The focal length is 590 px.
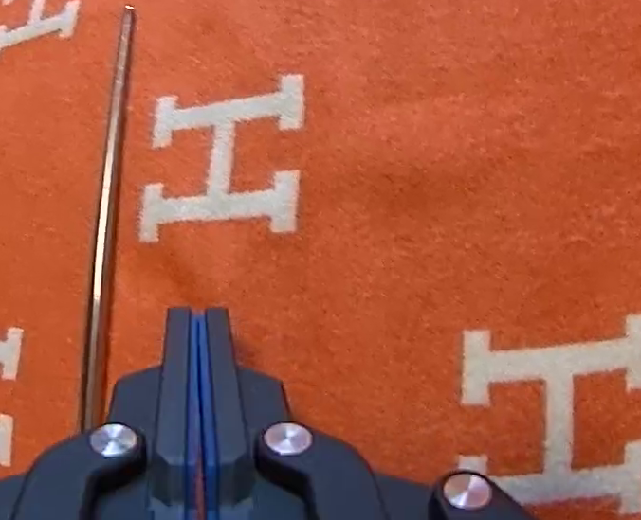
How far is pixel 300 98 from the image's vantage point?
15.2cm

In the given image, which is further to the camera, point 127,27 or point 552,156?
point 127,27

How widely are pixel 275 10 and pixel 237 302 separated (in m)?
0.085

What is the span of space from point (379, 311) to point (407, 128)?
0.045 meters

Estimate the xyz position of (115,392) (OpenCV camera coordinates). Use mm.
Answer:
(-33, 23, 92)

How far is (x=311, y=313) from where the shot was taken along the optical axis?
0.460 ft

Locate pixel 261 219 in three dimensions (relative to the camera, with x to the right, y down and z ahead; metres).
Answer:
(-0.015, -0.010, 0.149)

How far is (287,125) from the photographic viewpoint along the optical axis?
0.498ft

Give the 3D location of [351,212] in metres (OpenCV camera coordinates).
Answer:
(0.008, -0.011, 0.142)

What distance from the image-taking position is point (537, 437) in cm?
12.1

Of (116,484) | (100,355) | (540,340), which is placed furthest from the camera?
(100,355)

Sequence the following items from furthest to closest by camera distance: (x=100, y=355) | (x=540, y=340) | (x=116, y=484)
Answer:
(x=100, y=355) → (x=540, y=340) → (x=116, y=484)

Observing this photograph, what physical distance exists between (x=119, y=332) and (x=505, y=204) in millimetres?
106

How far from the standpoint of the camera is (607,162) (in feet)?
0.419

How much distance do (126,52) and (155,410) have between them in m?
0.128

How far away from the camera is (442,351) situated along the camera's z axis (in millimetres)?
131

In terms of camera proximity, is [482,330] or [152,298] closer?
[482,330]

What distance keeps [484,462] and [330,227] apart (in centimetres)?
6.8

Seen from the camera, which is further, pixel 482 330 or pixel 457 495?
pixel 482 330

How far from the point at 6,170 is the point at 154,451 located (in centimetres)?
14.2

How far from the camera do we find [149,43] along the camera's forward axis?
0.558ft

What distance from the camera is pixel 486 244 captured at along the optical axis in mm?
132

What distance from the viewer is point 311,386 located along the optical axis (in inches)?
5.37
